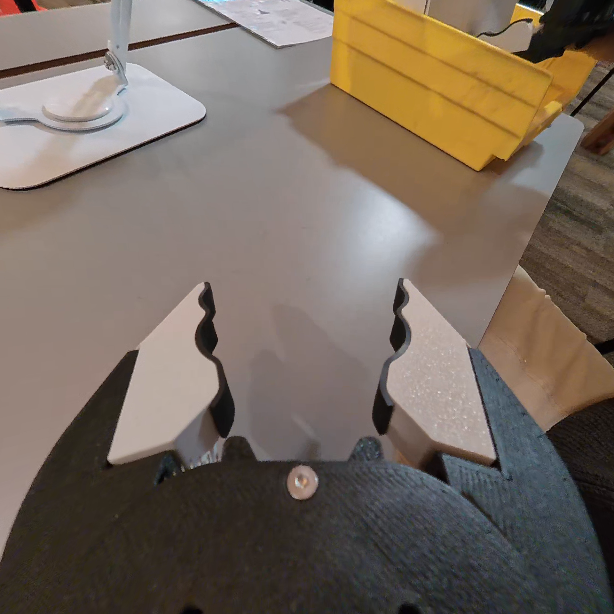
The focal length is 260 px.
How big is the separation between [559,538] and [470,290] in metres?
0.222

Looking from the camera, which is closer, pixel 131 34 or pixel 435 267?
pixel 435 267

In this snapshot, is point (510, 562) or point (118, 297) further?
point (118, 297)

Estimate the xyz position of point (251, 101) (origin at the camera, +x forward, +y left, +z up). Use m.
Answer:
(0.346, 0.075, 0.276)

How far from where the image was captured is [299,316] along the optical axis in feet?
0.660

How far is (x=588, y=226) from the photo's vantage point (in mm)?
1521

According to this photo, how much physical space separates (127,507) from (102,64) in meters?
0.526

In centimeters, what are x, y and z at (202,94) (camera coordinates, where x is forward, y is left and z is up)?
(34.0, 13.8, 28.1)

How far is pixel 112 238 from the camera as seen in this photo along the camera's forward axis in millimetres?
214

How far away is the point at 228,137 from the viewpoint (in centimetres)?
30.1

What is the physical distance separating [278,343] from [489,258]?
22.8 cm

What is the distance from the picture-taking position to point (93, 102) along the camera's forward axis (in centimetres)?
28.2

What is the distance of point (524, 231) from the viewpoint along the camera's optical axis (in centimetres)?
28.4

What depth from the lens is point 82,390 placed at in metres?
0.158

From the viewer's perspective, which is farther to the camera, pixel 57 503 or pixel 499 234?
pixel 499 234

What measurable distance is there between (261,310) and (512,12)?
501mm

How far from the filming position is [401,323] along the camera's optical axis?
10.1 cm
